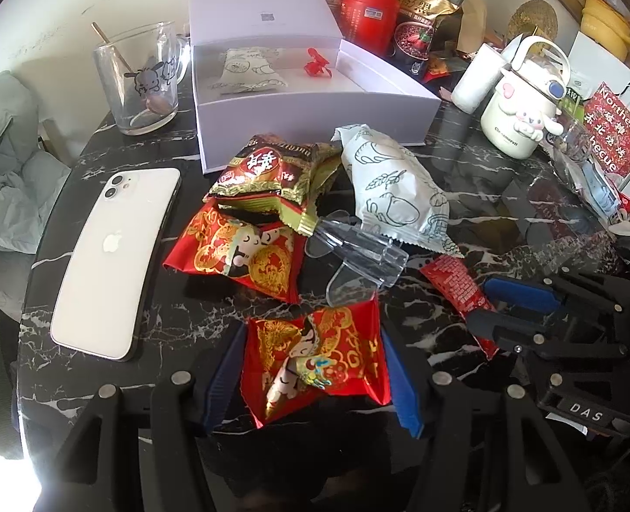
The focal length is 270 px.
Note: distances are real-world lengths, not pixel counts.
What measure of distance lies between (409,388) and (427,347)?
0.250 ft

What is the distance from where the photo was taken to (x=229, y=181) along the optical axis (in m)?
0.142

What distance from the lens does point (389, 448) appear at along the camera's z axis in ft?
0.351

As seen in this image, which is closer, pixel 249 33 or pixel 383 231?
pixel 383 231

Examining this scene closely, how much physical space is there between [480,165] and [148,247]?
0.337 metres

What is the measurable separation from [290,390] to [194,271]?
0.073 metres

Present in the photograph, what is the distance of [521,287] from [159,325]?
22.3 cm

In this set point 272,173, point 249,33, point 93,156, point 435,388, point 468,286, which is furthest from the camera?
point 249,33

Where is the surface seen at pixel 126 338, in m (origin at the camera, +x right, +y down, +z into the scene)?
(-0.101, 0.044, 0.111)

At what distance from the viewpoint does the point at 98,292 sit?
0.391 feet

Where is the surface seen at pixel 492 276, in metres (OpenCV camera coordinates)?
(0.139, 0.016, 0.174)

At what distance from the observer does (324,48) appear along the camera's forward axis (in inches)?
12.22

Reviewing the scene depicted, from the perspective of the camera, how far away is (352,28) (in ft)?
1.074

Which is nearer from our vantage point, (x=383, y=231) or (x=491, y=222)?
(x=383, y=231)

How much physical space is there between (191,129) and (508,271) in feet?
1.038

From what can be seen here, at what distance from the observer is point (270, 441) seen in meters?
0.104

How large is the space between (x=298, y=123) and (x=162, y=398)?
18.9 cm

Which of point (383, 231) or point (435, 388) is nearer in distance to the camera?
point (435, 388)

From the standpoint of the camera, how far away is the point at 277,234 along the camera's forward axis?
139 millimetres

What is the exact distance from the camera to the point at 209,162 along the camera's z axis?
18.1 centimetres

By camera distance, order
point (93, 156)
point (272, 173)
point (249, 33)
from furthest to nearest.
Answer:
point (249, 33), point (93, 156), point (272, 173)

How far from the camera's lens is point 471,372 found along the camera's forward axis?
0.435ft

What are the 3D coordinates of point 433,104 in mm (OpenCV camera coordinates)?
(114, -145, 208)
